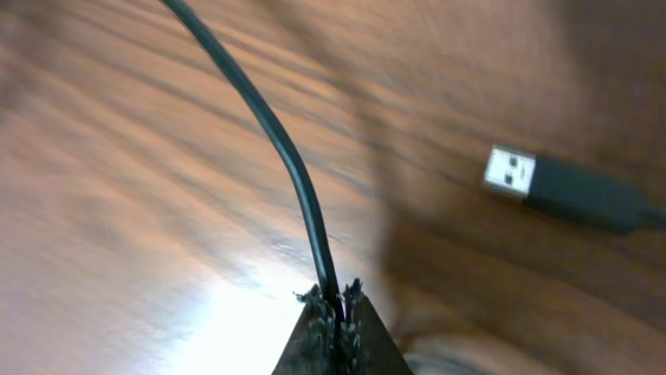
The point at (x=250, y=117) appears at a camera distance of 0.139 meters.
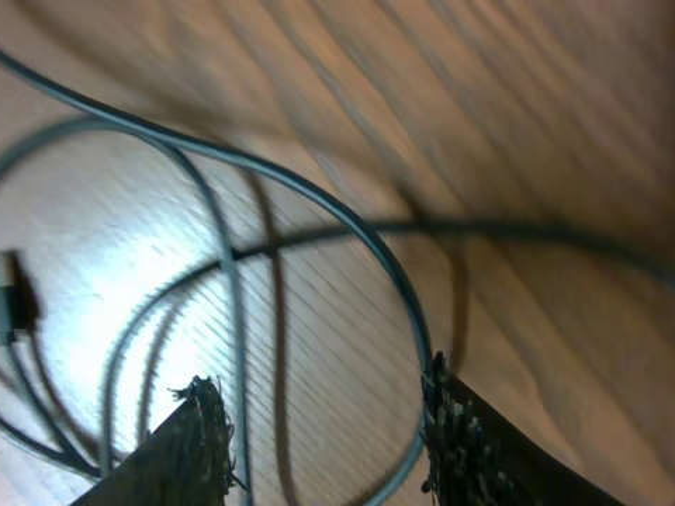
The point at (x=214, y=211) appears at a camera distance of 0.162 meters.
